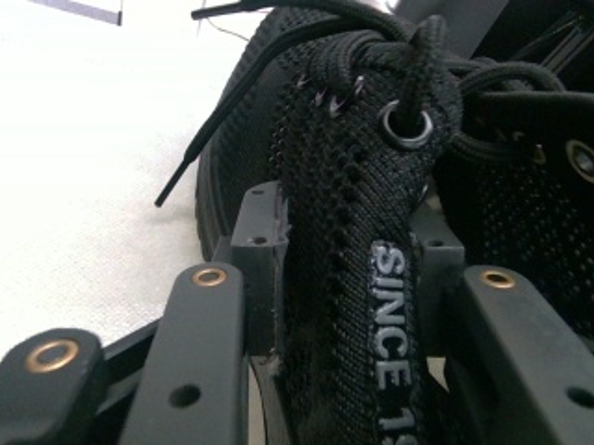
need distance the point at <424, 130> to the point at <593, 139>
Measure in cm.
3.8 cm
Could you check which is nearer to the camera, the point at <494, 84> or the point at <314, 406>?
the point at <314, 406>
Depth-wise, the point at <0, 152> or the point at <593, 139>: which comes first?
the point at <593, 139>
How far apart are the point at <0, 152> and the point at <314, 406> in real space, point to point (cm)?
39.3 cm
Depth estimate for the point at <409, 282>, please. Measure in cm.
8.6 cm
How far off is the point at <431, 303> from whoever took this picture (cm)?
8.6 cm
